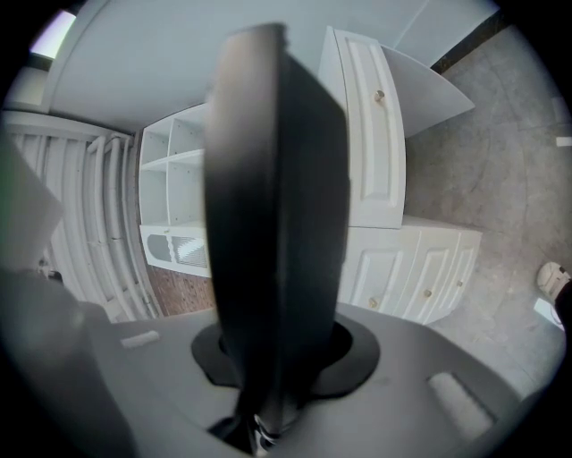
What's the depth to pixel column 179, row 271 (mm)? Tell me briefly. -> Roughly 714 mm.
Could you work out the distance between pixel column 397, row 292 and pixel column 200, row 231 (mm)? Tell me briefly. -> Just about 844 mm.
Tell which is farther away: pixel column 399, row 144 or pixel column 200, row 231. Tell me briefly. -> It would be pixel column 200, row 231.
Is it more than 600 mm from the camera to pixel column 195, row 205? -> Yes
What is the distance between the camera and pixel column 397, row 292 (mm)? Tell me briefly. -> 295 mm.
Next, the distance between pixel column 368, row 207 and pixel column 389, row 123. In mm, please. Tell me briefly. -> Roughly 206 mm.
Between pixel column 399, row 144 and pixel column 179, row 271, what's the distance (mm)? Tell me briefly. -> That's roughly 1157 mm.
